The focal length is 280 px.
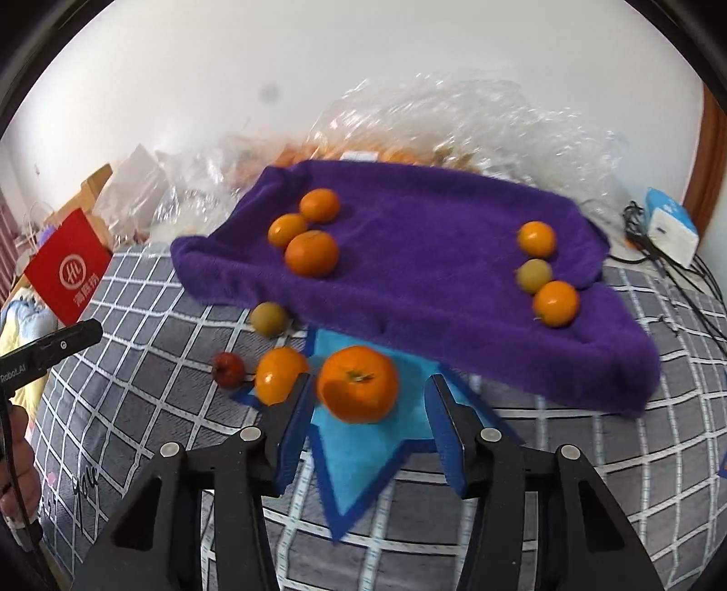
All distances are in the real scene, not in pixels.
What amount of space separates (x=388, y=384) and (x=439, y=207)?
0.699 feet

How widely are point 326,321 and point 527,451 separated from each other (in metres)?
0.139

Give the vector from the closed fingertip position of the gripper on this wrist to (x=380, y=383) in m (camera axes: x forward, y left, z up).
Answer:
(-0.002, -0.005, 0.002)

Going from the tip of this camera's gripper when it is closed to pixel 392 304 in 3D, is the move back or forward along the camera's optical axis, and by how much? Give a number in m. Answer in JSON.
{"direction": "forward", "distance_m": 0.022}

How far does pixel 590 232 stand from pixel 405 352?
202mm

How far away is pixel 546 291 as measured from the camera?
0.522ft

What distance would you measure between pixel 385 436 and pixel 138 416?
0.182m

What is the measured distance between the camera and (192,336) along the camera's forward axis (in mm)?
194

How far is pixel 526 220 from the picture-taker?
9.66 inches

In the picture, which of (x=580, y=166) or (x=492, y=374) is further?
(x=580, y=166)

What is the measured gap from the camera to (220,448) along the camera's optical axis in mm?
66

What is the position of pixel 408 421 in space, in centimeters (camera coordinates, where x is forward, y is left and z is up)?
(14.4, -2.2, -6.1)

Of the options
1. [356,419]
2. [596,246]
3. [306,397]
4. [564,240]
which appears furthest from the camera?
[564,240]

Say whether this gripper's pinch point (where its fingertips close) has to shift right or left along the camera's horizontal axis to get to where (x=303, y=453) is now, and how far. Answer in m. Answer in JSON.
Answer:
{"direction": "left", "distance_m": 0.036}

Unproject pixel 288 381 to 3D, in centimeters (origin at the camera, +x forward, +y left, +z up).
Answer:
(14.1, 4.3, -3.8)

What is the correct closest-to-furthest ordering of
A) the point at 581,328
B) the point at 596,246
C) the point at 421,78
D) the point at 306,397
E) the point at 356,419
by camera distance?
1. the point at 306,397
2. the point at 356,419
3. the point at 581,328
4. the point at 596,246
5. the point at 421,78

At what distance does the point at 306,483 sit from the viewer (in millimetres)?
123

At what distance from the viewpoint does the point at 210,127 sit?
1.368ft

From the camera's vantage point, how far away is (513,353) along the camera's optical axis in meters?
0.134

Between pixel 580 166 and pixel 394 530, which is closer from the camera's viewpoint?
pixel 394 530

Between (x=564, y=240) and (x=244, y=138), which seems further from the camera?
(x=244, y=138)

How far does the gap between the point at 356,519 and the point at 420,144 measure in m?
0.402

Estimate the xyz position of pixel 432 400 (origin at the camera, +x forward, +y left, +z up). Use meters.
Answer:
(0.105, -0.025, -0.036)

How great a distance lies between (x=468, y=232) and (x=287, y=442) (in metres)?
0.233

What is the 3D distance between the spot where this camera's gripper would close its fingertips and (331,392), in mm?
19

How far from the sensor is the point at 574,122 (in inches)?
8.73

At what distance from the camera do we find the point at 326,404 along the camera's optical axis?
0.133 metres
